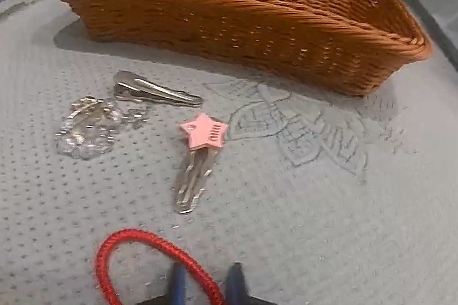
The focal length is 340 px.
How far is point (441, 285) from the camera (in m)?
0.133
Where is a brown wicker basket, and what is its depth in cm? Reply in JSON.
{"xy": [242, 21], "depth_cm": 19.5}
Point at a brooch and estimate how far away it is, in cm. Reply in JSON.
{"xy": [89, 130], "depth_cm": 17.6}
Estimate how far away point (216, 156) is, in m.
0.167
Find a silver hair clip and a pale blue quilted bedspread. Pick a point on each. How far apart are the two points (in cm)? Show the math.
Silver hair clip: at (154, 93), depth ≈ 19.4 cm
Pale blue quilted bedspread: at (318, 234), depth ≈ 14.5 cm
Gap across the image ≈ 11.3 cm
Depth gap = 19.4 - 14.5 = 4.9 cm
Total distance = sqrt(gap across the image^2 + depth gap^2) = sqrt(11.3^2 + 4.9^2) = 12.3 cm
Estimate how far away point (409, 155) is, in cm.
19.5
